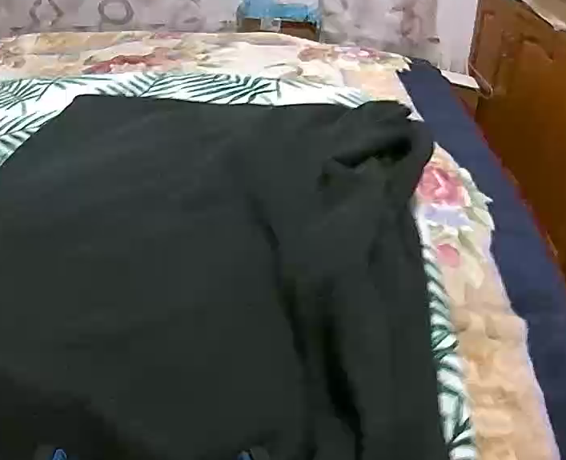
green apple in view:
no
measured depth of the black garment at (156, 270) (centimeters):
19.9
